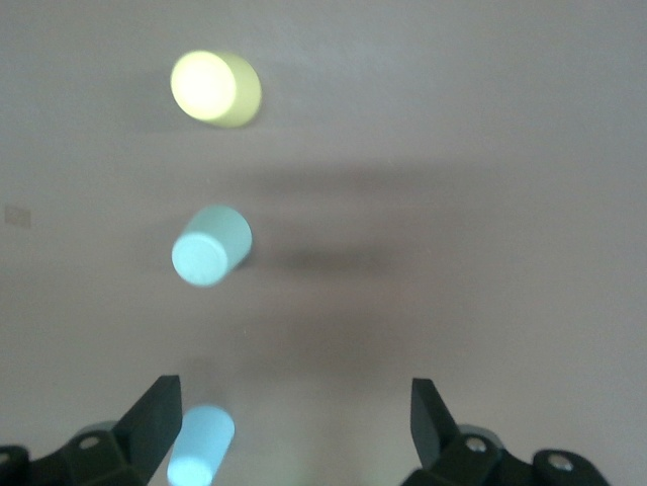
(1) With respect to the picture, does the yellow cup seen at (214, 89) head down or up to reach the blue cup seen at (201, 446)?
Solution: Down
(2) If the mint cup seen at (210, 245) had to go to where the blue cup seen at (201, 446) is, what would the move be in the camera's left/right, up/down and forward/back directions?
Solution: 0.047 m left, 0.257 m down, 0.115 m forward
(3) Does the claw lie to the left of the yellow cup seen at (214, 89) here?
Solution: No
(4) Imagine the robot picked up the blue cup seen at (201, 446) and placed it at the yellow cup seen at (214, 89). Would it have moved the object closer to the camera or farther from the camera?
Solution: Closer
